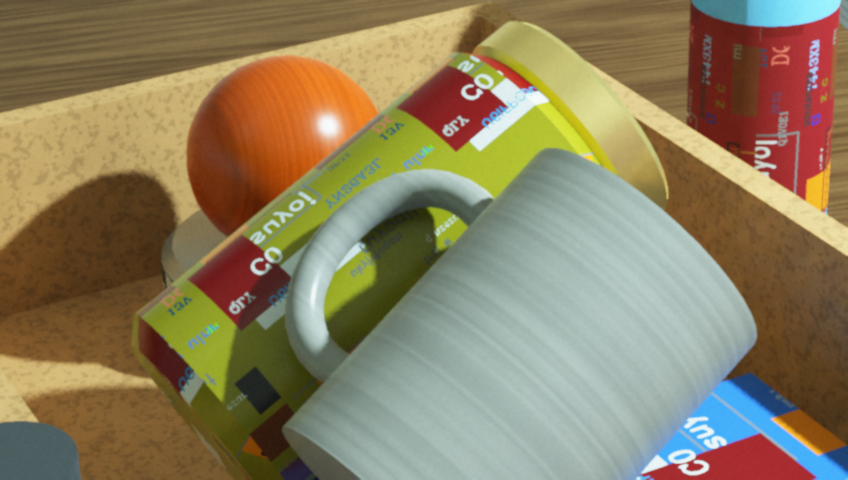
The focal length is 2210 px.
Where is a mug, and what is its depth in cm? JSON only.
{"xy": [516, 334], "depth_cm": 50.6}
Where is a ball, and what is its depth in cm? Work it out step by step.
Position in the image: (268, 133)
Endpoints: (191, 185), (334, 68)
Size in pixels = √((334 − 191)² + (185 − 68)²) = 185 px
Actual size ≈ 6.0 cm
Distance = focal length × actual size / size in pixels = 2210 × 6.0 / 185 = 71.7 cm
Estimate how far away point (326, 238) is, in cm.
56.7
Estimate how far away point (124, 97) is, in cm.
76.7
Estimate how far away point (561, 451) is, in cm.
50.5
